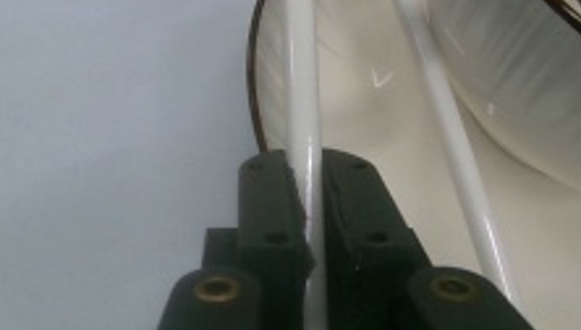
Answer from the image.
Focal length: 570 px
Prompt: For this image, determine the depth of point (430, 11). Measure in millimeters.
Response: The depth is 146 millimeters.

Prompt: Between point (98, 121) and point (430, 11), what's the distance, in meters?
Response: I'd say 0.094 meters.

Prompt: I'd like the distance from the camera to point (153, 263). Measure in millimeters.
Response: Estimated at 141 millimeters.

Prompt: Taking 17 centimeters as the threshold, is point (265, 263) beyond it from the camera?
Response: No.

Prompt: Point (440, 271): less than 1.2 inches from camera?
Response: No.

